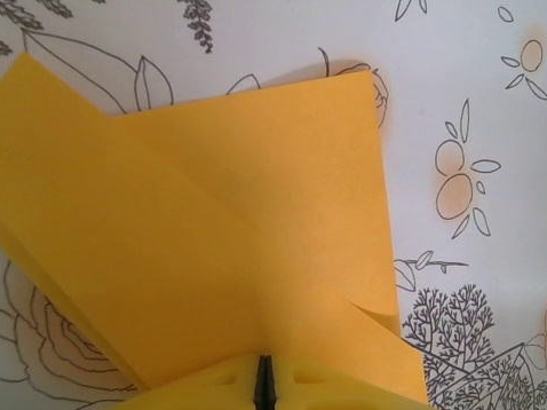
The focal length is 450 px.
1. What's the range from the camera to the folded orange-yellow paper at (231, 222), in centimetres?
8.4 centimetres
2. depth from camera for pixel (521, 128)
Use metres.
0.120 metres
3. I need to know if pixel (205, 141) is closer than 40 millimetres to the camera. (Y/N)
N
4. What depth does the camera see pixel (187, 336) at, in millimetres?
83 millimetres
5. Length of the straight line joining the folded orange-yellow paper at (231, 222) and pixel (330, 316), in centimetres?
3.2 centimetres
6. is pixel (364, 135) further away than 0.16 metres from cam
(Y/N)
N
